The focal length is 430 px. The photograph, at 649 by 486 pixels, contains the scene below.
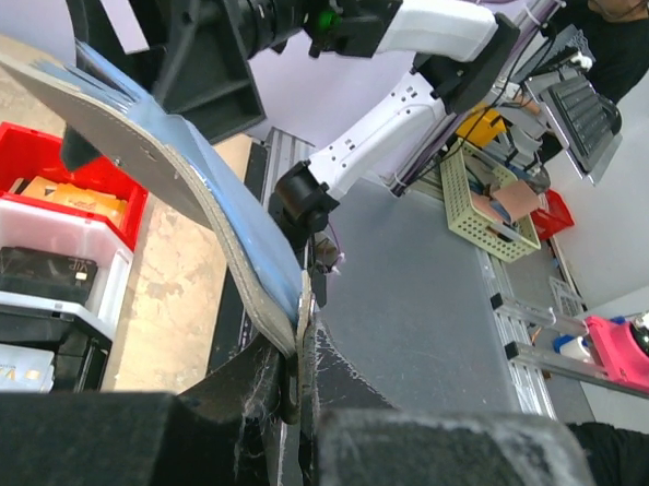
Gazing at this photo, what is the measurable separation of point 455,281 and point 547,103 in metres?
0.373

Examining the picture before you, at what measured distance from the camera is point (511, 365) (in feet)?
2.593

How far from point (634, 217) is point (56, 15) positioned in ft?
9.794

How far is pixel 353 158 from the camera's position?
578 mm

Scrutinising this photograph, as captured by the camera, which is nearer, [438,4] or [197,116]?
[197,116]

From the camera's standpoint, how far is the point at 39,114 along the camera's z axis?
2.100ft

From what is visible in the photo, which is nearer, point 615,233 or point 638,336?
point 638,336

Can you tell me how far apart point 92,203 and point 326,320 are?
1.212 ft

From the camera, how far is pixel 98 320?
1.451 ft

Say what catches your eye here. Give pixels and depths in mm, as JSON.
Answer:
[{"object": "holder", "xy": [176, 170], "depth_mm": 109}]

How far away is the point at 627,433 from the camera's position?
97.1 cm

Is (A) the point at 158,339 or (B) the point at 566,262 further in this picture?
(B) the point at 566,262

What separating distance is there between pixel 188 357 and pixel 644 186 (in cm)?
295.5

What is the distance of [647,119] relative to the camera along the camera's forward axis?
2594mm

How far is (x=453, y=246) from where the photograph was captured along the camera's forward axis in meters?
0.946

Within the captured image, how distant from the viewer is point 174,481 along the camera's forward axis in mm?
35

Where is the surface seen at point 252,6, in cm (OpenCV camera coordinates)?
(-4.8, -15.9, 28.5)

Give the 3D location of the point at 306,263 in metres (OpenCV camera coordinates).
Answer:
(-0.029, 0.034, 0.689)
